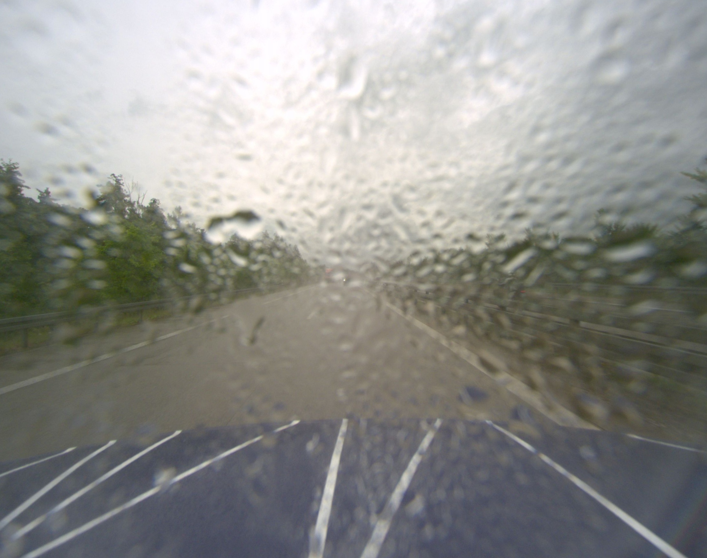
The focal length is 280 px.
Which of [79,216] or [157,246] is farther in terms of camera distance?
[79,216]

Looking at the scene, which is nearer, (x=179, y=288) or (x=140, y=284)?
(x=140, y=284)

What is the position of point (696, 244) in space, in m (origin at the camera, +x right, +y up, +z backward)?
(19.22, 1.93, -16.28)

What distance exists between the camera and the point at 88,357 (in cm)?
622

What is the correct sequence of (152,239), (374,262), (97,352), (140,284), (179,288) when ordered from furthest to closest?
(179,288)
(140,284)
(152,239)
(97,352)
(374,262)

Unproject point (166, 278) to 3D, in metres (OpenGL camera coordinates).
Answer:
(-12.26, 0.05, -17.85)

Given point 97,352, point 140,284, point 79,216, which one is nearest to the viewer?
point 97,352

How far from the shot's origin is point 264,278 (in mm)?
38275

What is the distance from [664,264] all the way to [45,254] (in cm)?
6931

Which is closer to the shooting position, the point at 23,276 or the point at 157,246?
the point at 23,276

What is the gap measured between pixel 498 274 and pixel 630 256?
637 inches

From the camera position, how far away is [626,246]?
19038 millimetres

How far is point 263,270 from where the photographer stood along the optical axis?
127 feet

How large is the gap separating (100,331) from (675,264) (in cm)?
2888

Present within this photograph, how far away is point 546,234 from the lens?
27.8 m

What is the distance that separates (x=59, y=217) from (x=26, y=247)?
55.9 metres

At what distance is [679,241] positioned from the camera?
663 inches

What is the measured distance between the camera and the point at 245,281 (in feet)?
101

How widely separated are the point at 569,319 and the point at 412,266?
224 ft

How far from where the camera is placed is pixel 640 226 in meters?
18.7

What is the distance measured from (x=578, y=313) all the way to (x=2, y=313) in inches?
715

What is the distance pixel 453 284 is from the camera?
40.5 meters

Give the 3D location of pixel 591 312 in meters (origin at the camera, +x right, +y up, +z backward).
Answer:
(7.20, -1.03, -8.70)
